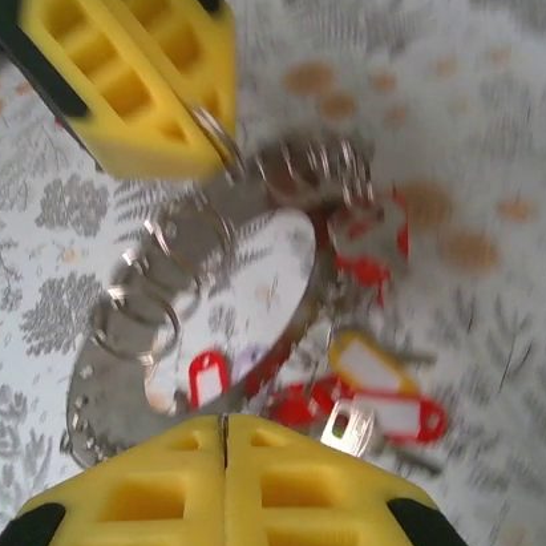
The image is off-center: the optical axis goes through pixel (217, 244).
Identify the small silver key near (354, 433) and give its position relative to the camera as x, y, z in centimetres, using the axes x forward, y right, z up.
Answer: (24.5, 6.5, -9.0)
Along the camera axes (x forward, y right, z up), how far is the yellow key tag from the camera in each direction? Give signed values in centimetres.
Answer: (26.4, 7.3, -5.9)
